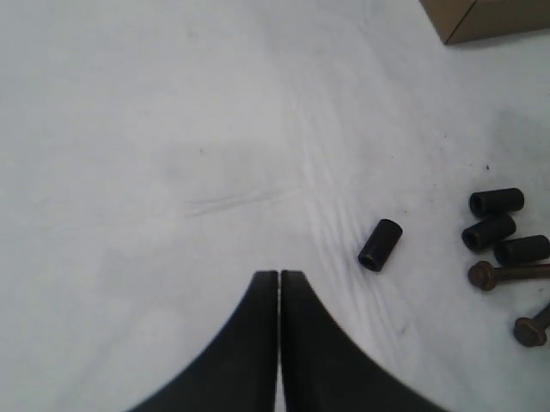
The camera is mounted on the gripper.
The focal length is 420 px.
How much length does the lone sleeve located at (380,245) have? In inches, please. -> 1.5 inches.
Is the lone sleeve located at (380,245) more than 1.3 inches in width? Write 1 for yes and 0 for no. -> 0
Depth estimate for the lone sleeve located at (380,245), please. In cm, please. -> Depth: 28.5 centimeters.
